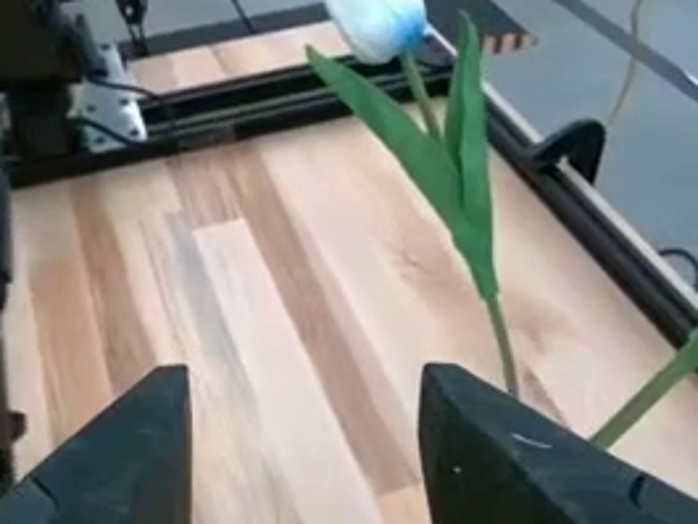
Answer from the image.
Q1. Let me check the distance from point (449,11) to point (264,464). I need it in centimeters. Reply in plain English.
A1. Point (264,464) lies at a distance from point (449,11) of about 271.4 cm.

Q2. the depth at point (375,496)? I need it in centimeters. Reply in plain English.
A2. The photo places point (375,496) at a depth of 49.9 cm.

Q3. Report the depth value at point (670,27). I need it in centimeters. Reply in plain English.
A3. Relative to the camera, point (670,27) sits at a depth of 290.3 cm.

